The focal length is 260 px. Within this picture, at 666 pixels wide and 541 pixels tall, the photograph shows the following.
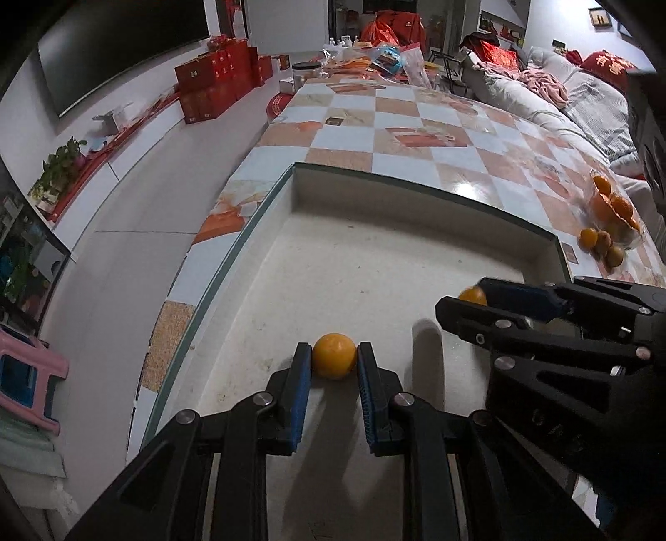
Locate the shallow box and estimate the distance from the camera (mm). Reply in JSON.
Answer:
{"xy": [416, 258], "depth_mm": 165}

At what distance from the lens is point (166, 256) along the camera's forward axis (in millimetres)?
889

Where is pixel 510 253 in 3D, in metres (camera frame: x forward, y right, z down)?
(0.167, 0.137, -0.024)

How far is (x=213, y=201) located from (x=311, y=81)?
842mm

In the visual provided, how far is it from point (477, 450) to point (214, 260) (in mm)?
182

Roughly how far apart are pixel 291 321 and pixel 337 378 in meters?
0.043

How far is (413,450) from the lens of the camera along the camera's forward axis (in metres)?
0.055

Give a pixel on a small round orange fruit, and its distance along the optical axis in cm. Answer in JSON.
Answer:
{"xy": [334, 361], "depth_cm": 11.2}

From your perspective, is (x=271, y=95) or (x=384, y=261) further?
(x=271, y=95)

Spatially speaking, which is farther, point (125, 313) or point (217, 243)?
point (125, 313)

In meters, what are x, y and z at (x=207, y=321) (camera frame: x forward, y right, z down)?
(0.117, -0.064, 0.018)

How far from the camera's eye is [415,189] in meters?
0.160

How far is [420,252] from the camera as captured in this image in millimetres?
168

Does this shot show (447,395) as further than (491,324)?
Yes

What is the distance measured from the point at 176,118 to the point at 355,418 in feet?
7.586

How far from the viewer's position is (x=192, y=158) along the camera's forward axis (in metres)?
1.248

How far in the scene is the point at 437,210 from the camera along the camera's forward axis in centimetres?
16.6

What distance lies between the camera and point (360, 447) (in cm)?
10.6

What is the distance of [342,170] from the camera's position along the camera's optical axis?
0.542ft
